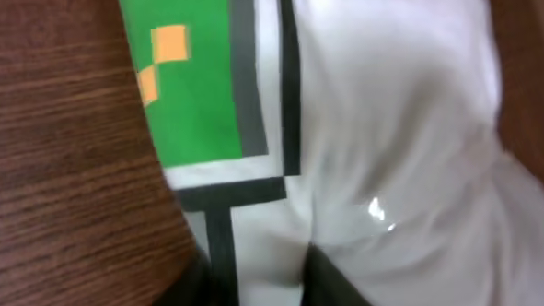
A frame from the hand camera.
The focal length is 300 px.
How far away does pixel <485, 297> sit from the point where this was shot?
It's roughly 15.8 cm from the lens.
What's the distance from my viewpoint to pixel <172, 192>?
Depth: 9.9 cm.
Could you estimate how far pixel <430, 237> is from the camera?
I'd say 14.0 cm.
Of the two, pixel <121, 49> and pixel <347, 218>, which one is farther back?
It would be pixel <347, 218>.
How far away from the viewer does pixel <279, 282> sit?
Maybe 9.6 cm.
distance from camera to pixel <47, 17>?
The depth is 9.1 cm.
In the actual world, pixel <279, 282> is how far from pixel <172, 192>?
Estimated: 4.5 cm.
